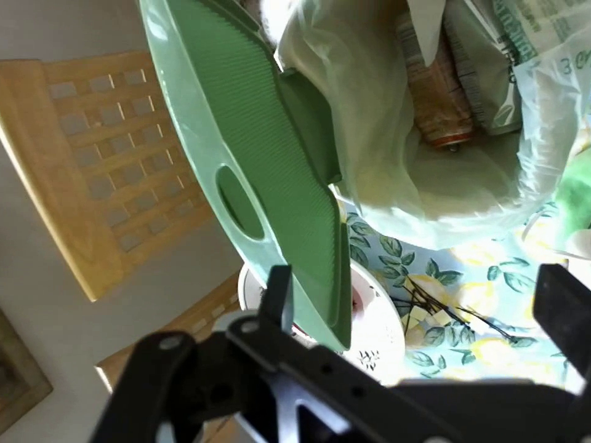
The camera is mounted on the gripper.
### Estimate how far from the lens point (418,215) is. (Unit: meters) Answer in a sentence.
It's 0.419 meters away.

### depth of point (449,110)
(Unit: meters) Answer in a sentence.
That's 0.497 meters.

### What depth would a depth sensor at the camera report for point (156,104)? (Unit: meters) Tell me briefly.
Close to 0.908 meters.

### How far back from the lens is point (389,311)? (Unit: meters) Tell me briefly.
About 0.725 meters from the camera.

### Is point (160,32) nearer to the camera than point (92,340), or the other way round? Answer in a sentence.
Point (160,32) is nearer.

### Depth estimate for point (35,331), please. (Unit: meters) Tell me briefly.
1.277 meters from the camera.

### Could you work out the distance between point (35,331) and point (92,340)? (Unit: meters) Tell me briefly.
0.168 meters

